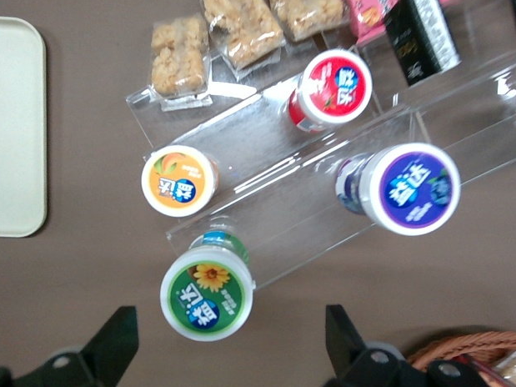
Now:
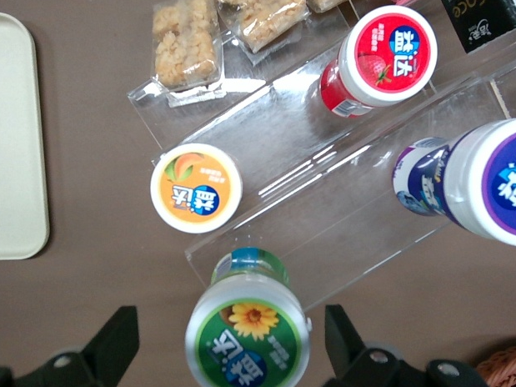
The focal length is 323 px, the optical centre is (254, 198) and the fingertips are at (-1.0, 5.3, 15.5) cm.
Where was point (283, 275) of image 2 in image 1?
[243, 254]
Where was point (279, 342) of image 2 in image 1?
[229, 294]
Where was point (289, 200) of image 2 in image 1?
[253, 195]
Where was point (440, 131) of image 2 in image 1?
[375, 148]
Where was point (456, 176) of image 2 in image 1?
[365, 181]
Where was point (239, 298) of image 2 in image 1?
[201, 260]
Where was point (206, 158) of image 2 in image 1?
[187, 158]
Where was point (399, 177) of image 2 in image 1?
[339, 182]
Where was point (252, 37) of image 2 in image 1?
[236, 57]
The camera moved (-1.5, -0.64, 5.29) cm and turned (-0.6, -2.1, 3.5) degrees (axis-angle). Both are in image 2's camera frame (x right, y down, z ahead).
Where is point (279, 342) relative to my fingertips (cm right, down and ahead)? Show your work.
In image 1: (229, 294)
Lens distortion: small
With the camera's turn undone = (229, 294) rotated by (0.6, 2.1, -3.5) degrees = (247, 291)
Shift in y = 291 - 342 = -51 px
Pixels from centre = 291 - 198 = 93 px
Depth = (focal length * move down - pixels from centre * move ahead) / shift = (323 * (-0.64) - 93 * 5.29) / (-51) = (-206.72 - 491.97) / (-51) = -698.69 / (-51) = 13.7 cm
Right of the camera = (x - centre x) * depth / focal length = (279 - 254) * 13.7 / 323 = 1.1 cm
Down from the camera = (y - centre y) * depth / focal length = (342 - 198) * 13.7 / 323 = 6.1 cm
Offset = (right, down, depth) - fingertips = (1.1, 6.1, 13.7) - (-1.0, 5.3, 15.5) = (2.1, 0.8, -1.8) cm
If I closed now, would that point be between the fingertips? maybe
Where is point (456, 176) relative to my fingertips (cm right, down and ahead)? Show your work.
In image 1: (365, 181)
Lens distortion: small
With the camera's turn undone = (365, 181) rotated by (0.6, 2.1, -3.5) degrees = (377, 170)
Shift in x = 377 - 456 = -79 px
Pixels from centre = 377 - 254 = 123 px
Depth = (focal length * move right - pixels from centre * move ahead) / shift = (323 * (-1.5) - 123 * 5.29) / (-79) = (-484.5 - 650.67) / (-79) = -1135.17 / (-79) = 14.4 cm
Right of the camera = (x - centre x) * depth / focal length = (456 - 254) * 14.4 / 323 = 9.0 cm
Down from the camera = (y - centre y) * depth / focal length = (176 - 198) * 14.4 / 323 = -1.0 cm
Offset = (right, down, depth) - fingertips = (9.0, -1.0, 14.4) - (-1.0, 5.3, 15.5) = (10.0, -6.3, -1.1) cm
If I closed now, would that point be between the fingertips? no
